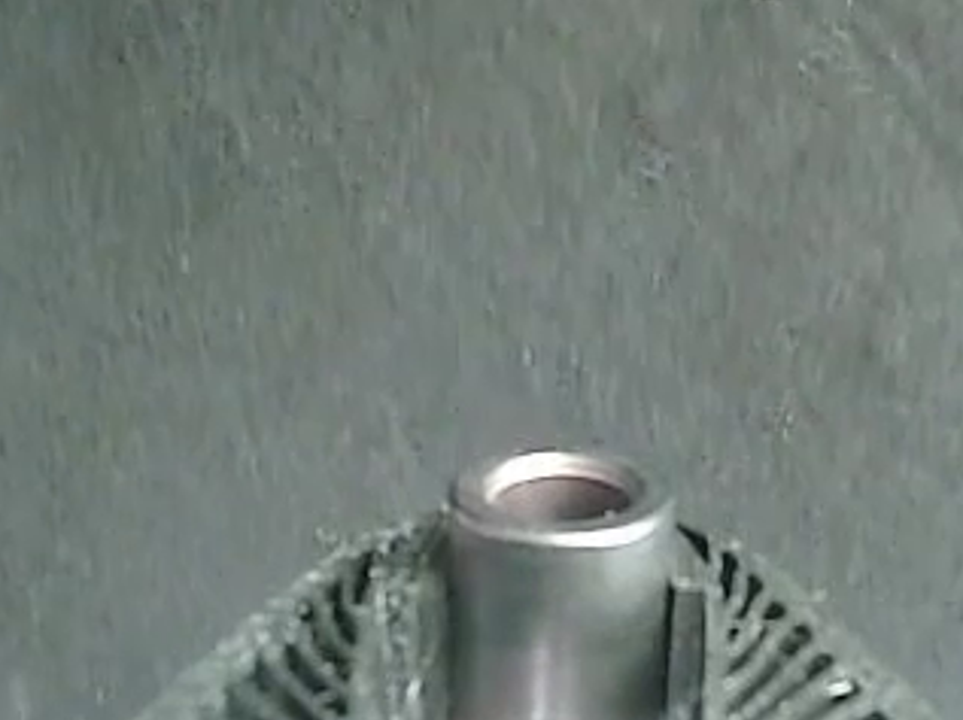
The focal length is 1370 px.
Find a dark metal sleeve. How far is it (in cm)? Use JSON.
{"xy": [560, 539], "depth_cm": 11.4}
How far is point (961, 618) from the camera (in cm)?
25.9
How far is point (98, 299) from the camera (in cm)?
22.9
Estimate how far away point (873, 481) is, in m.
0.25
